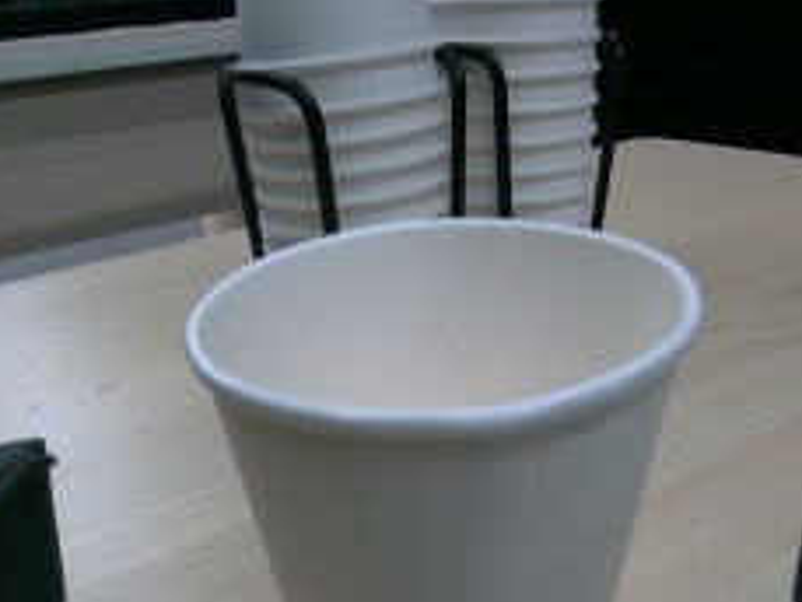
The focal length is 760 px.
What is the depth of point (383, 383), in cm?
17.5
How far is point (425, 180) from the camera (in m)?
0.308
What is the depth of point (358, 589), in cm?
12.6
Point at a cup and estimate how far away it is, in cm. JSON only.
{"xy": [436, 362], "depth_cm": 17.6}
